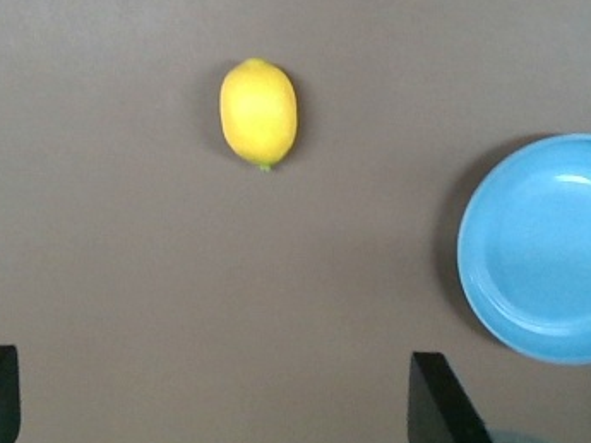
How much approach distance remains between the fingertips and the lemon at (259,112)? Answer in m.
0.363 metres
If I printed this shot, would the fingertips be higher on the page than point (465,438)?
Yes
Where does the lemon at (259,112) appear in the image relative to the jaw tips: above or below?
Above
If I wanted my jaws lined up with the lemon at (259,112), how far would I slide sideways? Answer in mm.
Right: 11 millimetres
